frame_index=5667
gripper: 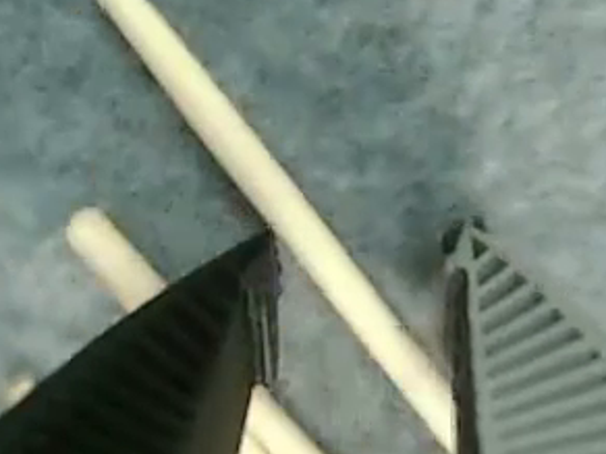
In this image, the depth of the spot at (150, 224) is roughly 119 mm.
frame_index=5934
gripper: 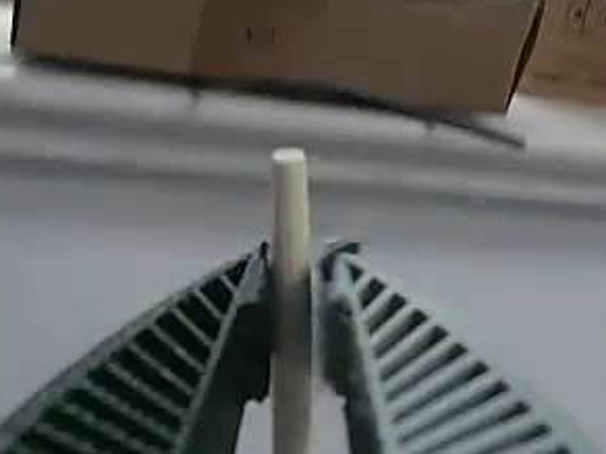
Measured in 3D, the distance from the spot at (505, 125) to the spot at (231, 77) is 117 mm.
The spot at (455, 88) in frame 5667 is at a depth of 112 mm.
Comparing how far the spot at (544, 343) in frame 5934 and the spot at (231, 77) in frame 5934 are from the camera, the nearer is the spot at (231, 77) in frame 5934.
